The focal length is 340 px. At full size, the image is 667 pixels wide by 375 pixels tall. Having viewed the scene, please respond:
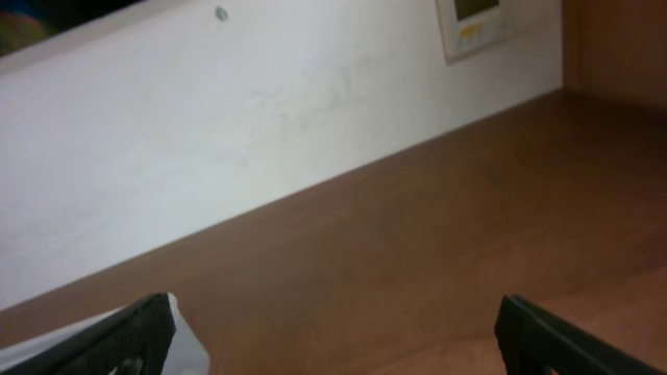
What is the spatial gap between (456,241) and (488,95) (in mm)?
380

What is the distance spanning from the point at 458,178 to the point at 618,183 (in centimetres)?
19.5

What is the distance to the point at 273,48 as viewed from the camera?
0.558m

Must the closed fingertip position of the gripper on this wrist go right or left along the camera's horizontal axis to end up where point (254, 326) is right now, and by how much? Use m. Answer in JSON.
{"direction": "left", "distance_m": 0.092}

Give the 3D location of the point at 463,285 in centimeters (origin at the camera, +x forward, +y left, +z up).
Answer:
(36.0, -14.2, -10.7)

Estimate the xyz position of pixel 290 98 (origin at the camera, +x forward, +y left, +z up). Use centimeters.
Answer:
(59.8, 7.1, 15.5)

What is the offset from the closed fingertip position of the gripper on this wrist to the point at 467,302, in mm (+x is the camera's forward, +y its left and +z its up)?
(247, -139, -83)

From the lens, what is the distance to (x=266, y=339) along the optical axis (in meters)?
0.389

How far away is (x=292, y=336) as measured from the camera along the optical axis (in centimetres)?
37.8

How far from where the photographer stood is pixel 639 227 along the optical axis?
0.348 metres

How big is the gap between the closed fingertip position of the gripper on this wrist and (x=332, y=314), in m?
0.313

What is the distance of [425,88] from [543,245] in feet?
1.207

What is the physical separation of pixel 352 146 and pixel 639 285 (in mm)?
459

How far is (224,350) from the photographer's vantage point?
1.294 feet

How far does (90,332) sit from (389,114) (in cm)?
61.9

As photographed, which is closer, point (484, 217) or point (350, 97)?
point (484, 217)

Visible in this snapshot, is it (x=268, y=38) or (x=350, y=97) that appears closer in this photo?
(x=268, y=38)

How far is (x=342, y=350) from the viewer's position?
343 millimetres

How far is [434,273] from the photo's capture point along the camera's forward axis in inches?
15.24

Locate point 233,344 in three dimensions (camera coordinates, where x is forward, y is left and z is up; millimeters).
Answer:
(397, 114, -187)

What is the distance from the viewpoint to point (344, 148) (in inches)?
25.84

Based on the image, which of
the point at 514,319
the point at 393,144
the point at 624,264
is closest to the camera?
the point at 514,319

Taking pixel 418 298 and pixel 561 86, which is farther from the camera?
pixel 561 86

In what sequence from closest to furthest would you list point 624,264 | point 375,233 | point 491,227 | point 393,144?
point 624,264 < point 491,227 < point 375,233 < point 393,144

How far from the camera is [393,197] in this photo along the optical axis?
547mm

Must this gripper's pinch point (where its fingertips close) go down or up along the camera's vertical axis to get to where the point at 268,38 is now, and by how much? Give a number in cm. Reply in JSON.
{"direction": "up", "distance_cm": 27.7}

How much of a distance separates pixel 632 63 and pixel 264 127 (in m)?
0.617
